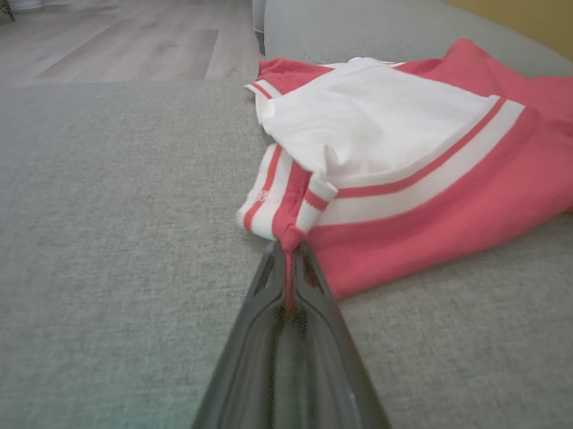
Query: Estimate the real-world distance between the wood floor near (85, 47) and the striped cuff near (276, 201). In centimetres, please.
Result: Around 198.1 centimetres, point to point.
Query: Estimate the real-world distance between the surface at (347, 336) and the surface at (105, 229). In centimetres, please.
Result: Around 10.0 centimetres, point to point.
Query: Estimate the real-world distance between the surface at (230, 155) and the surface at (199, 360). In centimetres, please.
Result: Around 10.2 centimetres, point to point.
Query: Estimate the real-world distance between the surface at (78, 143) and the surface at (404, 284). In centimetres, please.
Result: Around 18.0 centimetres, point to point.
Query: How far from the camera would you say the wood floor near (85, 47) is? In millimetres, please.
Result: That's 1536 millimetres.
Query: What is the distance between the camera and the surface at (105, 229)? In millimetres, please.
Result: It's about 113 millimetres away.
